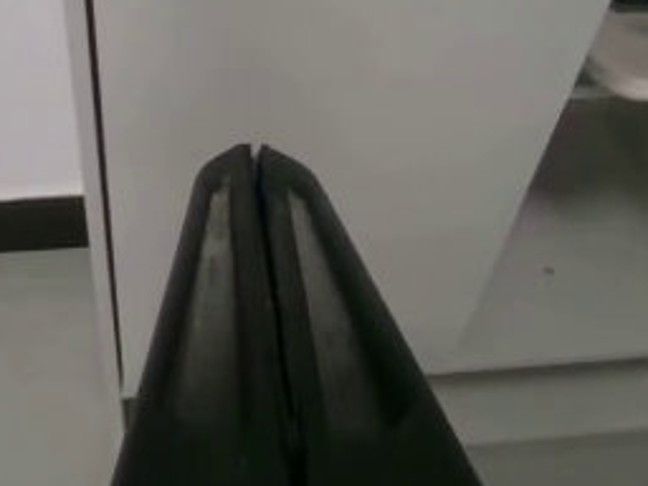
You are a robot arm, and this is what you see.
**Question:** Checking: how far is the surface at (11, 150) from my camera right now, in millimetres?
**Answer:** ~601 millimetres

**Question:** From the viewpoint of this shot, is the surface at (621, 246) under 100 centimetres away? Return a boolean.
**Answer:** True

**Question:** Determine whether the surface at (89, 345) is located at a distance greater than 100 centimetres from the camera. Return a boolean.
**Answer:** False

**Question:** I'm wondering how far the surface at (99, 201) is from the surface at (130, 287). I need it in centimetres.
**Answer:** ~6.6 centimetres

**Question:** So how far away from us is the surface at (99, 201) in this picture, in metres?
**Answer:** ~0.360 metres

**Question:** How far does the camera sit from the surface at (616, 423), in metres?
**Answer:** ~0.677 metres

